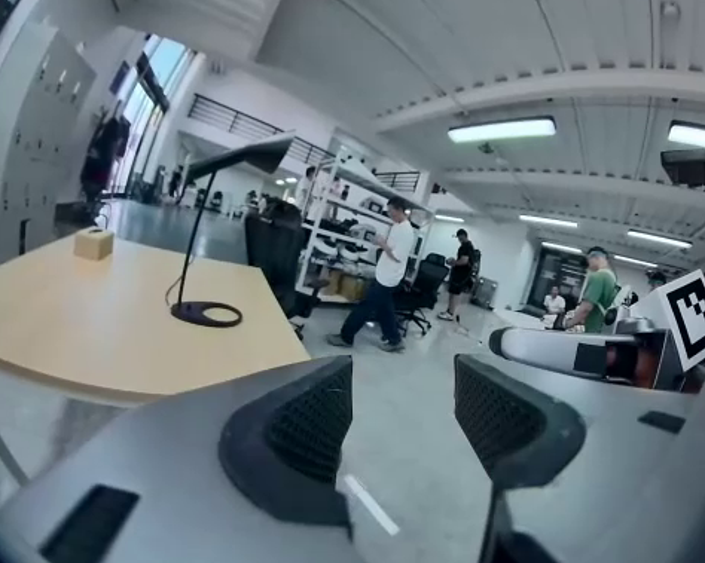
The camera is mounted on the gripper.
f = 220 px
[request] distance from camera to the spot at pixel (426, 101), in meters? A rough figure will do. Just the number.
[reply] 2.00
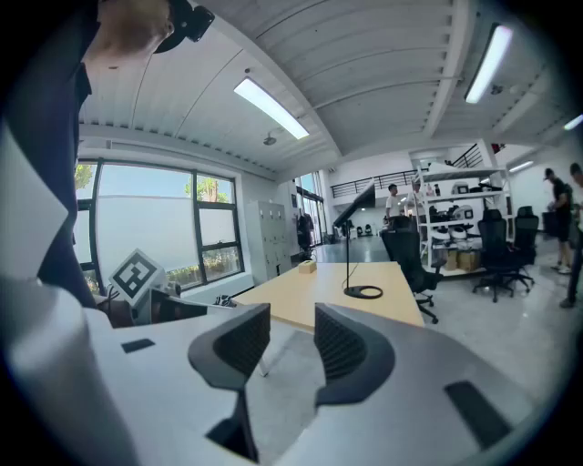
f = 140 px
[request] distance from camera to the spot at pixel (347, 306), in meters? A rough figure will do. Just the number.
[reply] 0.58
